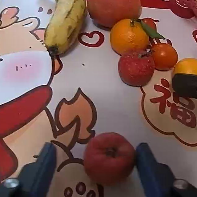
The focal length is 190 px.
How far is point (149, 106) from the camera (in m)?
0.165
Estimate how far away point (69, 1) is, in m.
0.188
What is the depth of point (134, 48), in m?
0.175
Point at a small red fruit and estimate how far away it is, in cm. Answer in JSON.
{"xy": [110, 157], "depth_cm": 10.6}
